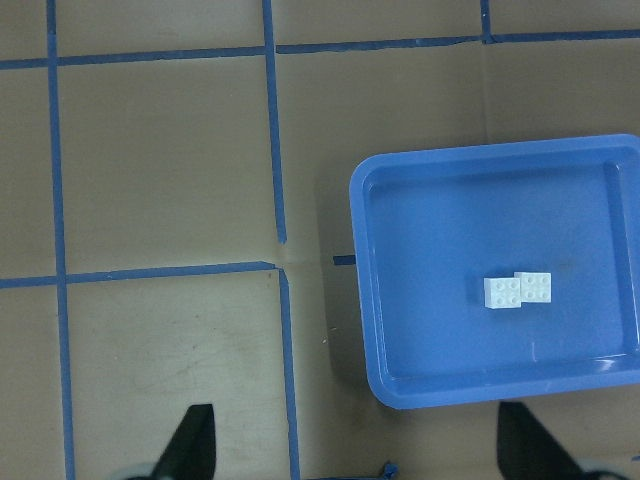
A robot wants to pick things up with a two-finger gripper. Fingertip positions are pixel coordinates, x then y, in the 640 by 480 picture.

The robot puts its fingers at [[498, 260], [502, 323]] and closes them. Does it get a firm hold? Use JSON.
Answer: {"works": true}

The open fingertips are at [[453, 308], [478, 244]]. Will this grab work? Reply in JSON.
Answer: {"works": false, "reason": "misses"}

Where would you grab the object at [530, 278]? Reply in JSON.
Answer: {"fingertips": [[509, 263], [518, 314]]}

